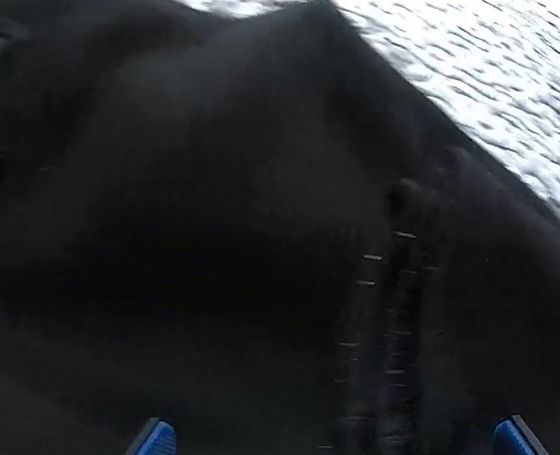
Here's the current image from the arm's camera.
what is distance of the point at (326,203) to the camera about 14.3 centimetres
what is distance of the point at (553,109) to the camera about 27.3 centimetres
what is distance of the point at (412,294) to the camera about 13.4 centimetres
